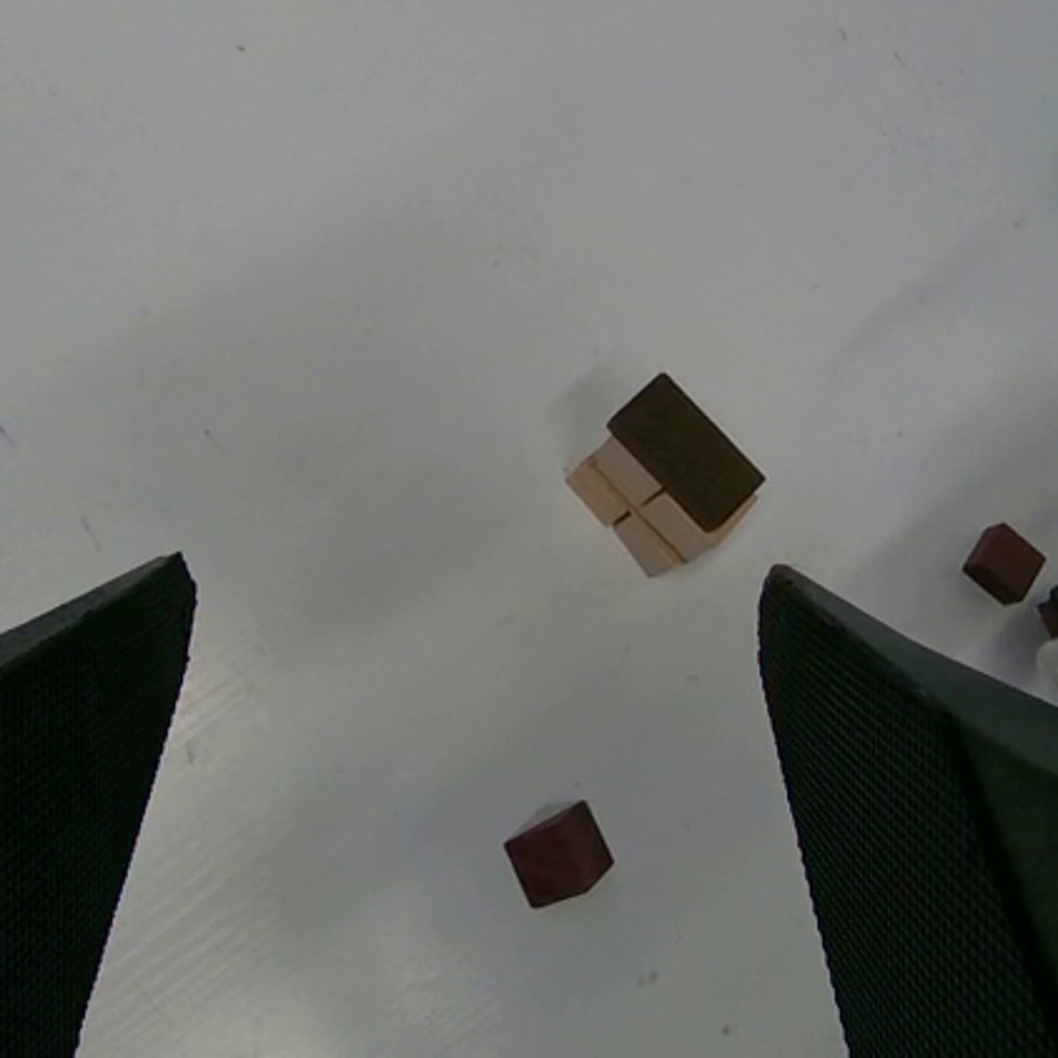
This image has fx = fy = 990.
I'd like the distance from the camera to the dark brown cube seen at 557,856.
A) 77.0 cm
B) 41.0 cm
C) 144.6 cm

B

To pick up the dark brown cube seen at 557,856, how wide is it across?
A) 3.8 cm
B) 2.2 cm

A

